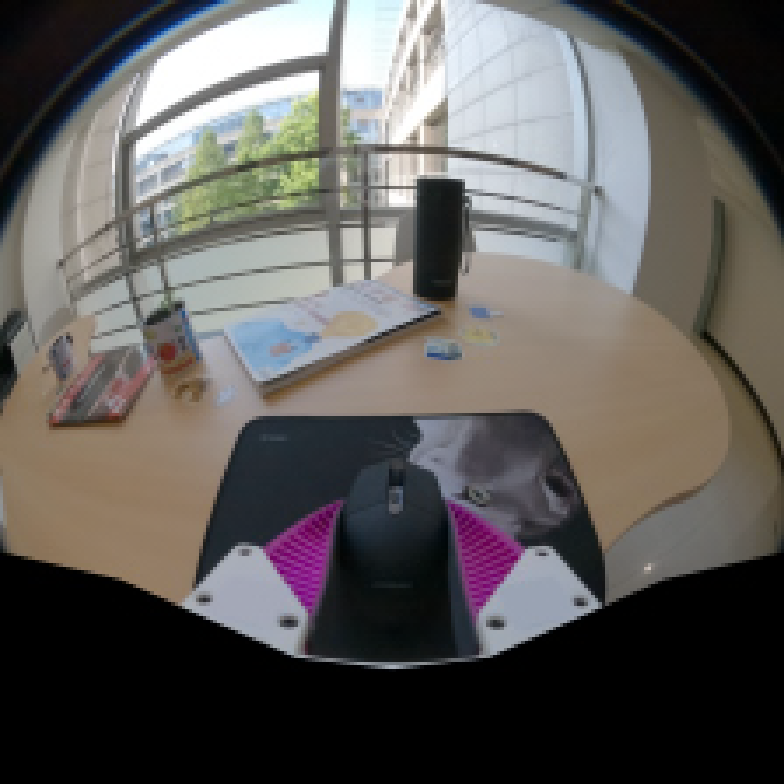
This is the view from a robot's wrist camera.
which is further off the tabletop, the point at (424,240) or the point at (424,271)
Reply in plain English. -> Of the point at (424,240) and the point at (424,271), the point at (424,240) is higher.
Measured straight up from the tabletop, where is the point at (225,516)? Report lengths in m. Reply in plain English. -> Relative to the tabletop, the height of the point at (225,516) is 0.000 m.
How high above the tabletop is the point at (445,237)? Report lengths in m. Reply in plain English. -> Measured up from the tabletop, the point at (445,237) is at 0.112 m.
